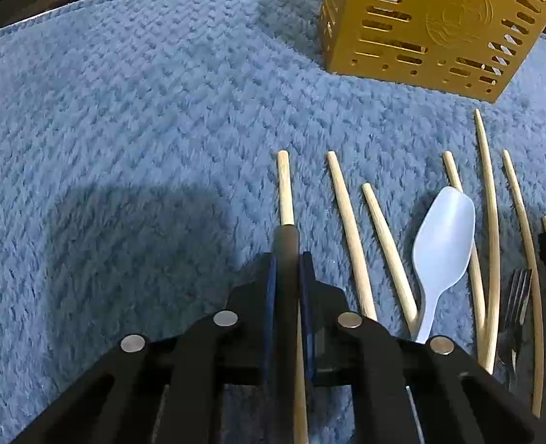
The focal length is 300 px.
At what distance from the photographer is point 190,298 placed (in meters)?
0.12

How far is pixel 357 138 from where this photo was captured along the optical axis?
15.6 centimetres

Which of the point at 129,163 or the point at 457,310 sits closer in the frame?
the point at 457,310

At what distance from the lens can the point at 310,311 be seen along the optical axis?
0.09 metres

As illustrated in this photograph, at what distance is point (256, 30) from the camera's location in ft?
0.63

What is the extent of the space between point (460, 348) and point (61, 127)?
22.7cm

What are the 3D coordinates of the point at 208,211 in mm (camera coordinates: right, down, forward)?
(-30, -5, 136)

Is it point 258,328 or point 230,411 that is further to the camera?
point 230,411

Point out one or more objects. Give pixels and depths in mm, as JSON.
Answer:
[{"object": "blue mat", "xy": [93, 122], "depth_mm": 155}, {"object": "metal fork", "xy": [514, 292], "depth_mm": 123}, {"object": "pale blue spoon", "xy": [443, 238], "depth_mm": 128}]

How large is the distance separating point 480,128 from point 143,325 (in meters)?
0.23

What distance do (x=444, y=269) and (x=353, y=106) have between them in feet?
0.35

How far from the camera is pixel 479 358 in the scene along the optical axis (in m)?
0.11

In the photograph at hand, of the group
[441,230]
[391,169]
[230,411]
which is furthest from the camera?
[391,169]

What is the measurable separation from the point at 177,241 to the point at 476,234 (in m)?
0.15

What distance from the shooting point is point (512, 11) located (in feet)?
0.34

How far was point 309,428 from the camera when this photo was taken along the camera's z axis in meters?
0.10

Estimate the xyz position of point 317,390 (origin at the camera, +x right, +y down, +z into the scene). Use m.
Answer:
(0.017, 0.069, 0.108)

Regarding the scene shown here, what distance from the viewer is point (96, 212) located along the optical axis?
132mm
